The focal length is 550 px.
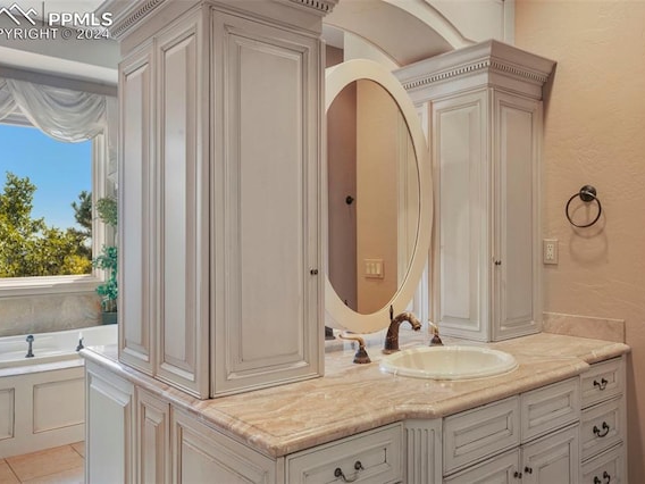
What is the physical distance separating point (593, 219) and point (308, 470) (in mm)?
1842

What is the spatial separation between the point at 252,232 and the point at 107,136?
3.53m

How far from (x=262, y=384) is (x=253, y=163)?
66 centimetres

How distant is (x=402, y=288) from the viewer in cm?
242

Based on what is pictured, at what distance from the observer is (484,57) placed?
93.2 inches

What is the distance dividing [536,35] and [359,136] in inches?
44.3

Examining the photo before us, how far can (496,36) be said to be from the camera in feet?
8.89

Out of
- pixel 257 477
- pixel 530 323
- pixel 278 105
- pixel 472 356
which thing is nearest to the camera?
pixel 257 477

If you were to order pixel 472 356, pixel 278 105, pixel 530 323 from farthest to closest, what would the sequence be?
pixel 530 323 > pixel 472 356 > pixel 278 105

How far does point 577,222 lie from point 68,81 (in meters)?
3.90

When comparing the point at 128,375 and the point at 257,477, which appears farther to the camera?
the point at 128,375

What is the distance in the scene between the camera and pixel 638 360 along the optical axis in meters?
2.34

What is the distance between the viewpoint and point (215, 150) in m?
1.55

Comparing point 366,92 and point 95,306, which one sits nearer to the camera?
point 366,92

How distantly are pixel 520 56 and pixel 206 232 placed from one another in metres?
1.74

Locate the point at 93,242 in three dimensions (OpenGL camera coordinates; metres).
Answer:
(-1.96, 0.00, -4.72)

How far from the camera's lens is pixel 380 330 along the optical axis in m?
2.30

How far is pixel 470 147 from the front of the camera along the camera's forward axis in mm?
2473

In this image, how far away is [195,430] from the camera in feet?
5.00

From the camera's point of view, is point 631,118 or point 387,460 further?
point 631,118

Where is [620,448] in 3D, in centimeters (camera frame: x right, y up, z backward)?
(129, -89, -234)

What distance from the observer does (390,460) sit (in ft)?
4.81

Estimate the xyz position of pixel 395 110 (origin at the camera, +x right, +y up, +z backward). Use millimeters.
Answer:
(326, 583, -2418)
